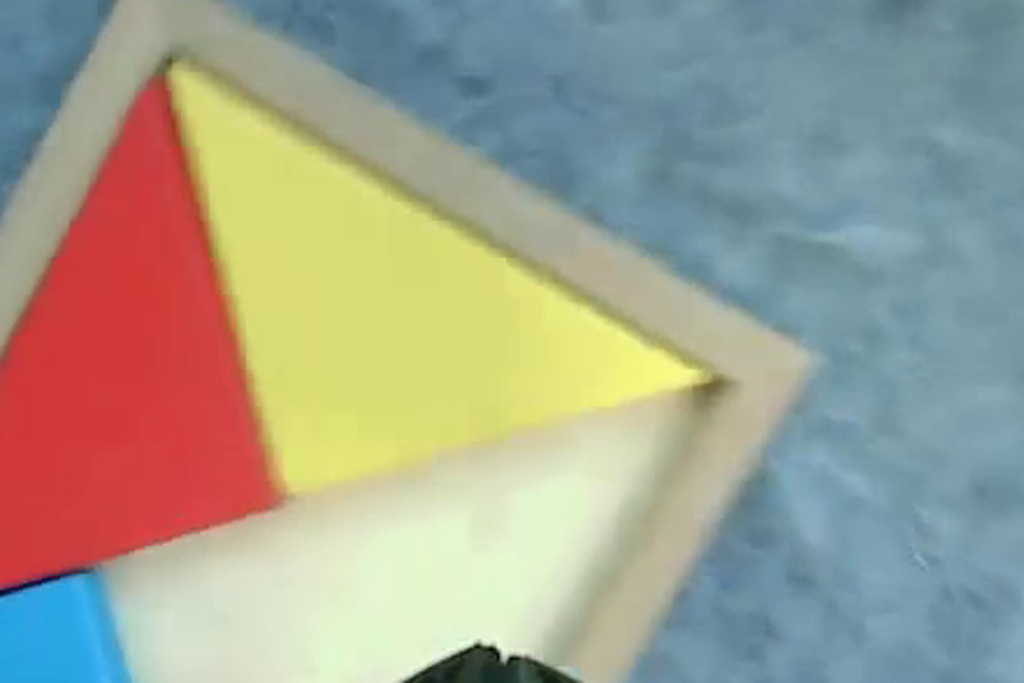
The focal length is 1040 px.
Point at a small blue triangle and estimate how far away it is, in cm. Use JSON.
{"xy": [35, 649], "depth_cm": 16.6}
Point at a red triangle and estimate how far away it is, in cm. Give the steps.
Pixel: (107, 444)
Edges: (7, 346), (274, 487)
Size in pixels = sqrt((274 - 7)**2 + (487 - 346)**2) = 302 px
Real size ~ 4.6 cm
Distance = focal length * real size / size in pixels = 1040 * 4.6 / 302 = 15.8 cm
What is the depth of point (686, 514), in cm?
16.5
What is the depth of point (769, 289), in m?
0.172
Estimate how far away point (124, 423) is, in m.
0.163
